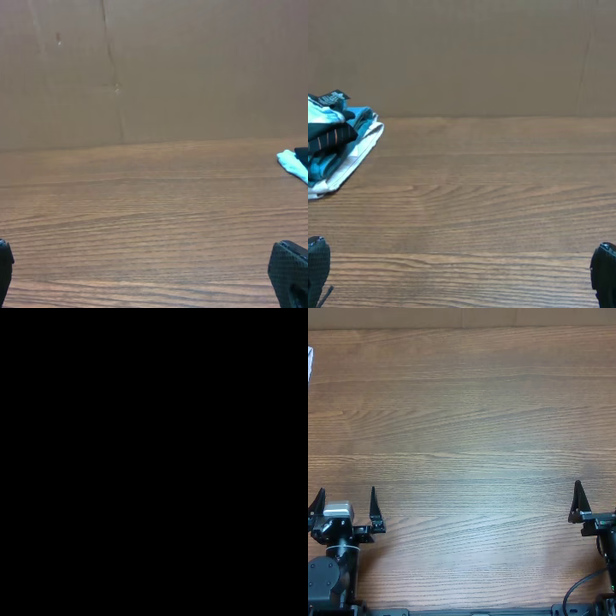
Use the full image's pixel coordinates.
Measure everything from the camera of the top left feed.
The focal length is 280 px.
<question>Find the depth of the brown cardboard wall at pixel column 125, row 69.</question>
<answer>about 0.567 m</answer>
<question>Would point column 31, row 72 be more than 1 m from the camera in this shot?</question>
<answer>no</answer>
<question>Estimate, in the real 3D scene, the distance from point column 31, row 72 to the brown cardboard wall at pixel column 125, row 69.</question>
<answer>about 0.203 m</answer>
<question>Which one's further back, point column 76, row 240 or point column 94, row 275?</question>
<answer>point column 76, row 240</answer>
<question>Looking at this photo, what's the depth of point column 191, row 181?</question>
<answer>about 0.480 m</answer>
